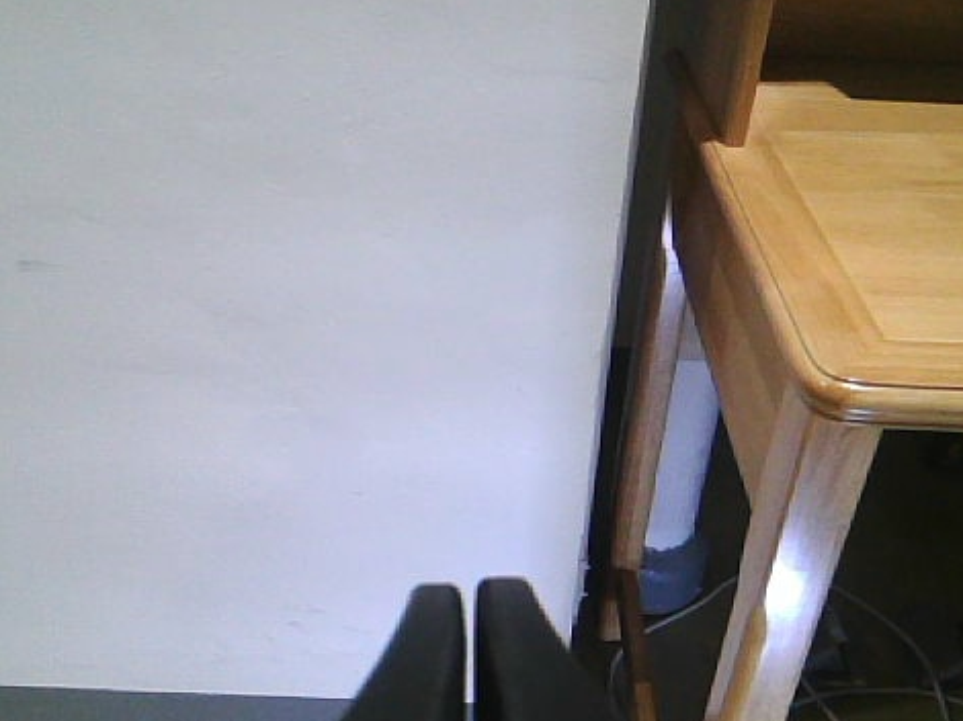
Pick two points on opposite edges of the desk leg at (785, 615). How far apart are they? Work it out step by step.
Physical size ≈ 4.8 cm
Opposite edges: (736, 599), (814, 624)
Size in the image = sqrt((814 - 736)^2 + (624 - 599)^2) = 82 px
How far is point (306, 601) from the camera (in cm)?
101.0
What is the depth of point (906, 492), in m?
1.593
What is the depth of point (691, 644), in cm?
133.6
